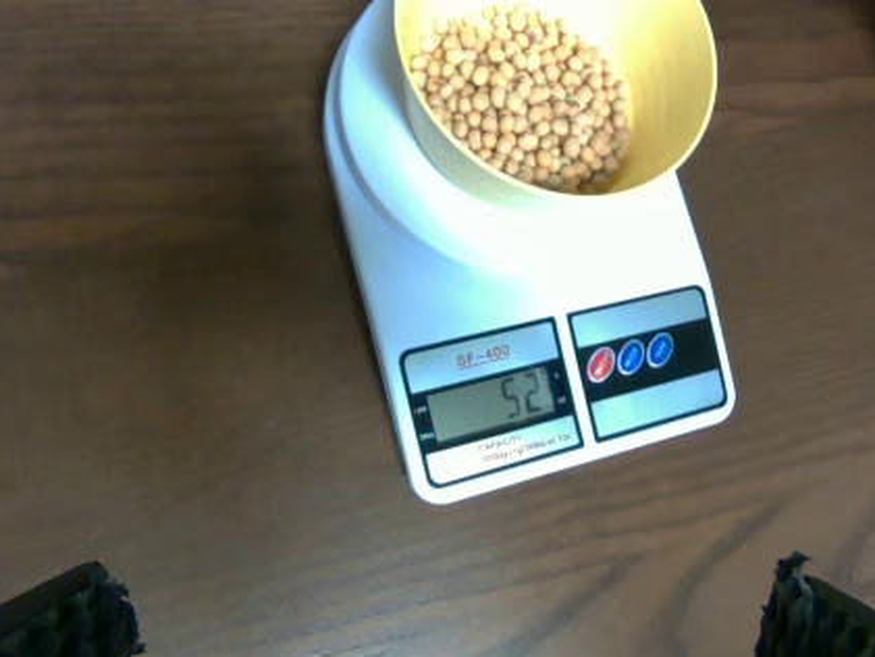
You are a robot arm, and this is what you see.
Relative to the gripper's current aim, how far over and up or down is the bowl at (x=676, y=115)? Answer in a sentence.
Depth aside, aligning with the bowl at (x=676, y=115) needs a move of 0.085 meters right and 0.049 meters up.

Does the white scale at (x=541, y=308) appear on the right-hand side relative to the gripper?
Yes.

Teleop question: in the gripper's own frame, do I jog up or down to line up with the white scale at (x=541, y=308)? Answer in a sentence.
For pointing at the white scale at (x=541, y=308), the required vertical shift in the end effector's frame is down.

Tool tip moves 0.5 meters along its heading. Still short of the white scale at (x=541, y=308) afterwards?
No.

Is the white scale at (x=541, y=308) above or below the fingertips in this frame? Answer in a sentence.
In the frame, the white scale at (x=541, y=308) is above the fingertips.

